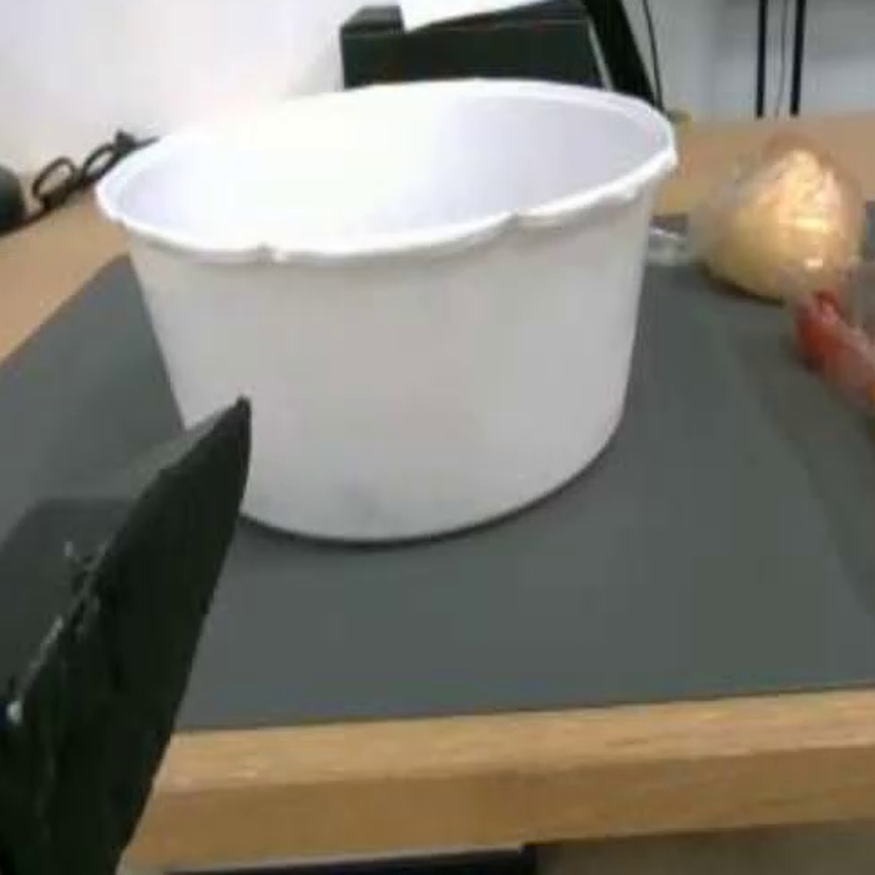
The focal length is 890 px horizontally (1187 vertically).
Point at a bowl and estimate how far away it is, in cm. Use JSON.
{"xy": [401, 292], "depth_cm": 27.6}
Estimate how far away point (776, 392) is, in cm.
39.7
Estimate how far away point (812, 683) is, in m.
0.261
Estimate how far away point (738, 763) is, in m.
0.252
